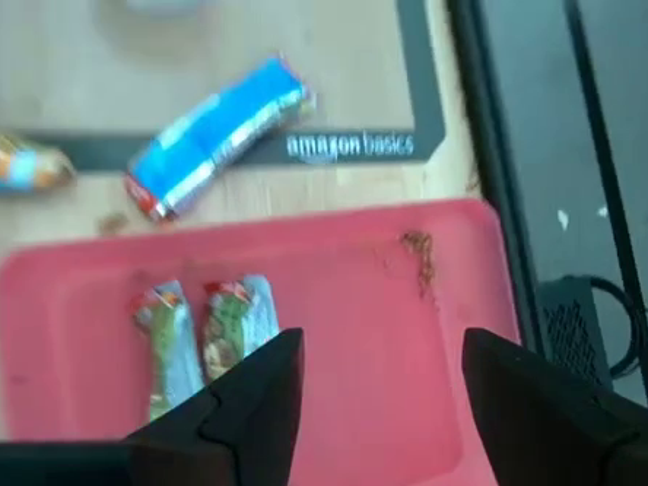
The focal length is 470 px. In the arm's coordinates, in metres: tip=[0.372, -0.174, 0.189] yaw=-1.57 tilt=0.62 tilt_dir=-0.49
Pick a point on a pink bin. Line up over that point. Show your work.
Pink bin: at (352, 278)
Where the gripper would land: (254, 349)
Gap right in the image ≈ 0.062 m
Gap up in the image ≈ 0.047 m
Image right, in the arm's axes = (cos(yaw), sin(yaw)) = (cos(-1.57), sin(-1.57)) = (0.001, -1.000)
Image up, in the arm's axes = (-sin(yaw), cos(yaw)) = (1.000, 0.001)
Move = gap right · image right + gap up · image up = 0.062 · (0.001, -1.000) + 0.047 · (1.000, 0.001) = (0.047, -0.062) m
Target = tip + move = (0.372, -0.174) + (0.047, -0.062) = (0.419, -0.236) m
Distance to move = √(0.047² + (-0.062)²) = 0.078 m
Lined up before moving (within 0.02 m)? 0.078 ≥ 0.02, so no
